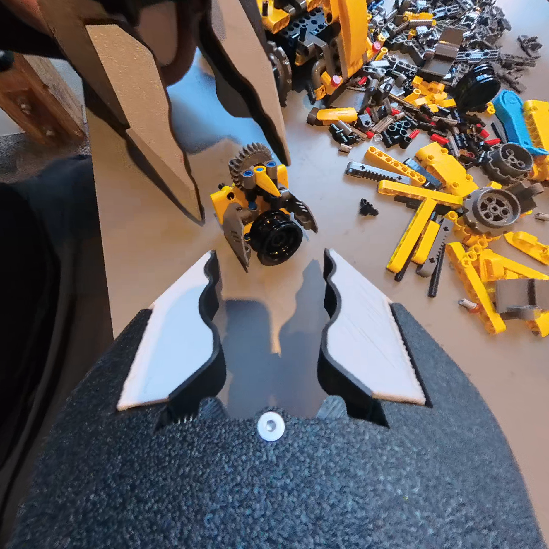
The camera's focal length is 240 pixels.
Q1. I want to know how far point x=427, y=153 is from the camera.
(a) 12.7cm (b) 34.3cm (c) 20.9cm
A1. (c)

Q2. distance the single small black connector near x=367, y=207 and the desk near x=356, y=243
(a) 0.9cm (b) 1.6cm (c) 3.0cm
A2. (c)

Q3. Please determine how far apart point x=427, y=153 and point x=543, y=166 are.
(a) 16.7cm (b) 10.3cm
A3. (b)

Q4. I'm wondering how far point x=47, y=170 is from point x=6, y=39.
(a) 54.5cm (b) 16.1cm (c) 100.2cm (d) 29.6cm
A4. (b)

Q5. Tell me the distance from the viewpoint to the desk near x=356, y=243.
(a) 11.1cm (b) 18.5cm
A5. (b)

Q6. For this image, is the single small black connector near x=367, y=207 less than 7.7cm away from the camera?
(a) No (b) Yes
A6. (a)

Q7. How far away does point x=183, y=46 sit from the point where this was shot?
(a) 22.5cm (b) 15.6cm (c) 32.6cm (d) 10.8cm
A7. (b)

